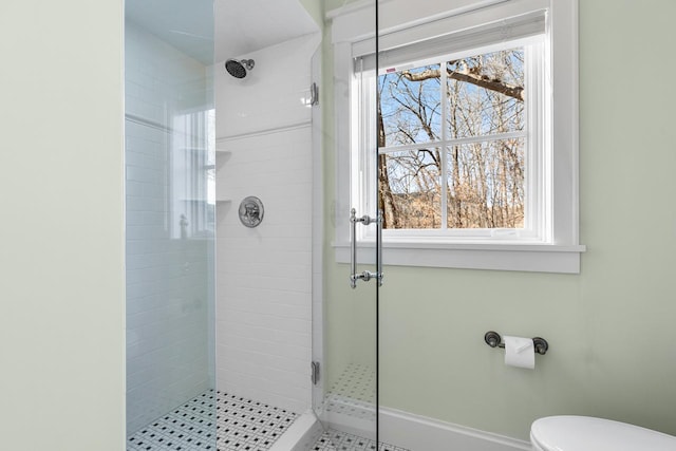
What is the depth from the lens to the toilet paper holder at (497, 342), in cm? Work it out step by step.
Edge pixels: (483, 337), (548, 347)
Real size across the line of sight ≈ 26.9 cm
Apparent size = √((548 - 483)² + (347 - 337)²) = 66 px
Focal length ≈ 330 px
Depth = focal length · real size / apparent size = 330 · 26.9 / 66 = 134.5 cm
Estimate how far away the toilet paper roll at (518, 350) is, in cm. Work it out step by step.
Edge pixels: (518, 337), (518, 367)
Real size across the line of sight ≈ 11.6 cm
Apparent size = 367 - 337 = 30 px
Depth = focal length · real size / apparent size = 330 · 11.6 / 30 = 127.6 cm
